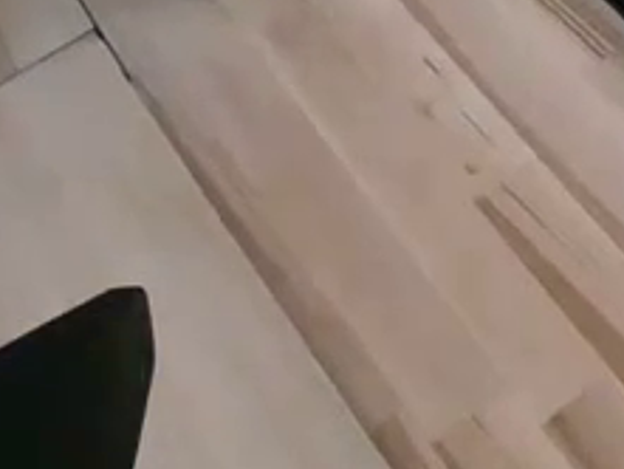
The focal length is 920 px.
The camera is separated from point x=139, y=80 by 55 centimetres.
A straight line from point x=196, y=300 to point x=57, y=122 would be 13 centimetres long.
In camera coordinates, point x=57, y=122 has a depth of 50 centimetres.
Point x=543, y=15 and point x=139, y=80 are 24 centimetres apart.
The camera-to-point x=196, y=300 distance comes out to 44 centimetres.
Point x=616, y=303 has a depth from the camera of 44 centimetres.
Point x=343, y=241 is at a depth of 49 centimetres.
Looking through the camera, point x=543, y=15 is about 52 centimetres away.
